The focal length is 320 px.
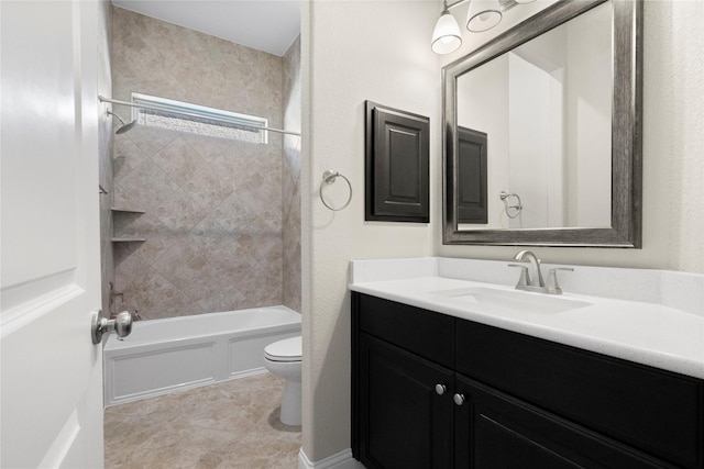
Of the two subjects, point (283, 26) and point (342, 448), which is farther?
point (283, 26)

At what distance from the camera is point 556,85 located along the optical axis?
4.34ft

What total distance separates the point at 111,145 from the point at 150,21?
1145mm

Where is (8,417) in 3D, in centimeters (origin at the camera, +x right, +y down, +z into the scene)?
(-32, 17, 30)

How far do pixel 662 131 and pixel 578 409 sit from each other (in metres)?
0.92

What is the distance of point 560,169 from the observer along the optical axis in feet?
4.33

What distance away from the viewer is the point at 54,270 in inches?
17.1

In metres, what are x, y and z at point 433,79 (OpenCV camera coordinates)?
(0.45, -0.84, 1.77)

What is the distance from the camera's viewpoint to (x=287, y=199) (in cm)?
327

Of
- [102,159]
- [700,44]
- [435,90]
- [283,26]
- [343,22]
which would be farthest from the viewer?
[283,26]

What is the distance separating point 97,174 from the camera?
693mm

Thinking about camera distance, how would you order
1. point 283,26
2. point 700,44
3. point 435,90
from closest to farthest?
point 700,44 → point 435,90 → point 283,26

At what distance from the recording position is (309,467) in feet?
4.68

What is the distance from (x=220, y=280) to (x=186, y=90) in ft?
5.79

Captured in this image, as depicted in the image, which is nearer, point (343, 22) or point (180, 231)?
point (343, 22)

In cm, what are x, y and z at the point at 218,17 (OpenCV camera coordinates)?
(-113, -183, 273)

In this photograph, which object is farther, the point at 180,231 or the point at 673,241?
the point at 180,231

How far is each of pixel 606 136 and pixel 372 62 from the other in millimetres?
1029

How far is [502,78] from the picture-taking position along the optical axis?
152 centimetres

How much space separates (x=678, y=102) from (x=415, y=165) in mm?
961

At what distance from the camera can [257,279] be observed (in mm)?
3268

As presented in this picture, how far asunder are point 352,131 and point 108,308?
2.27 meters

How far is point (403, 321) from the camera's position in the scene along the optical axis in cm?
121
